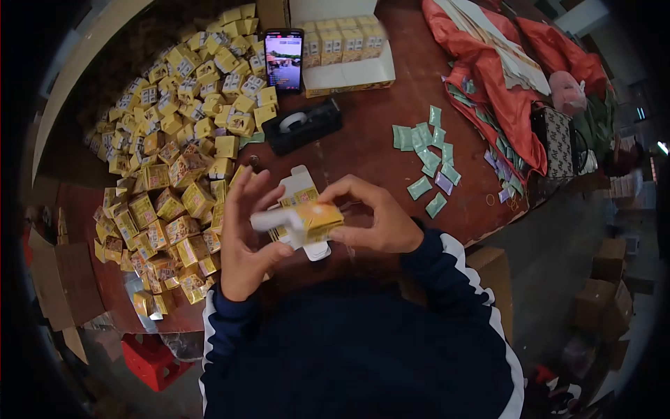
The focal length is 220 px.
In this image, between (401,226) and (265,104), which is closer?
(401,226)

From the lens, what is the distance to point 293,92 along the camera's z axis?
1.376 ft

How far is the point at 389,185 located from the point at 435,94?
0.947 feet

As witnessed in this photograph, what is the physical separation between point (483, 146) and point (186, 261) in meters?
0.724

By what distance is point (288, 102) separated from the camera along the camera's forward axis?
0.423 meters

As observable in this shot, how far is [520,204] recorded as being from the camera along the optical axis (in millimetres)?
490

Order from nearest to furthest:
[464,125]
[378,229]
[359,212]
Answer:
[378,229] < [359,212] < [464,125]

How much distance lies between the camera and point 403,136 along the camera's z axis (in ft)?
1.459

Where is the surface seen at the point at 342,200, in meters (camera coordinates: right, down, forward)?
(-0.006, -0.014, 0.312)

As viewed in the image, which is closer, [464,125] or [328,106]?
[328,106]

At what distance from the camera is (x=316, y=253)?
38.7 cm

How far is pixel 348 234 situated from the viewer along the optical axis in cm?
25.0

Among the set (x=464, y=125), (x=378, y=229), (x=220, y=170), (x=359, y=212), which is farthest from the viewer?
(x=464, y=125)

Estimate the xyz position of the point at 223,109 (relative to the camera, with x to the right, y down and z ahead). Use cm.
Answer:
(-25.8, -21.0, 36.1)

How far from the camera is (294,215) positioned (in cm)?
24.0

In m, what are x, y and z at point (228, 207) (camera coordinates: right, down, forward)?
(-0.134, -0.002, 0.219)

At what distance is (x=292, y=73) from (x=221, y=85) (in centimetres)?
19.3

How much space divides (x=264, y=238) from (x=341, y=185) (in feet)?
0.713

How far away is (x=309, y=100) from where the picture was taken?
16.90 inches

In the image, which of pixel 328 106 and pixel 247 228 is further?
pixel 328 106

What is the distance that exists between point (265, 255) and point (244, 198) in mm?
84

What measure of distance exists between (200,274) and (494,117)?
0.807 m

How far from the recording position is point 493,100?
1.336 ft
